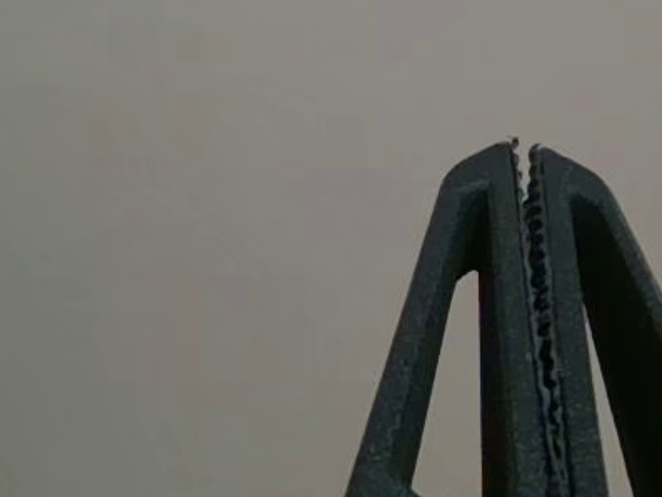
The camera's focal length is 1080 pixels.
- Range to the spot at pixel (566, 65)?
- 0.505 m
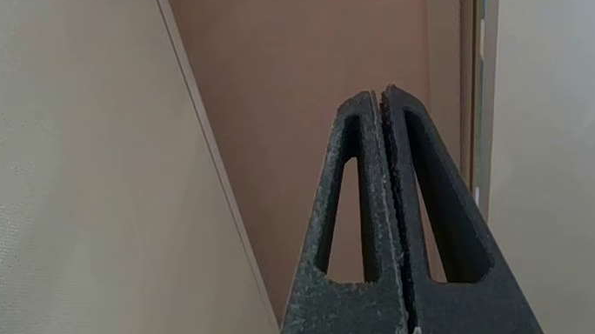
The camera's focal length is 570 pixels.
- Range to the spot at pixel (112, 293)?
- 0.367 m
